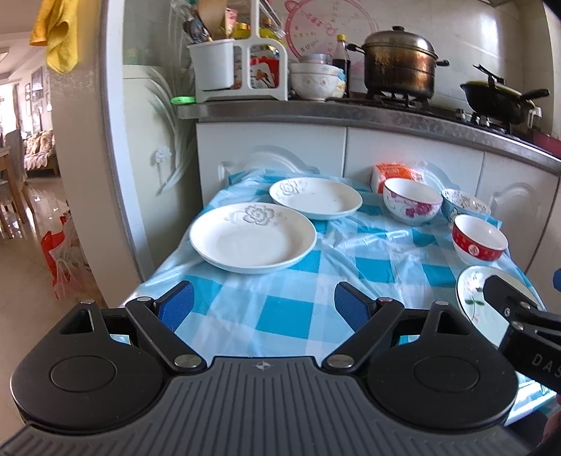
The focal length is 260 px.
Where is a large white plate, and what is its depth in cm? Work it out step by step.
Pixel: (252, 236)
Edges: (189, 238), (317, 238)
Span in pixels = 317 - 189 = 128 px
Physical span ~ 16.8 cm
Distance from the camera = focal length * physical span / span in pixels = 260 * 16.8 / 128 = 34.1 cm
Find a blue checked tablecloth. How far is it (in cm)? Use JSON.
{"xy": [288, 309], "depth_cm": 26.1}
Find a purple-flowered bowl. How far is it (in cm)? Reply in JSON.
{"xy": [412, 201], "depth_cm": 38.1}
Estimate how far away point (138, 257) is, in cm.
52.5
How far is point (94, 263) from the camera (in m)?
0.589
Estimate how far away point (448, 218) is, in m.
0.392
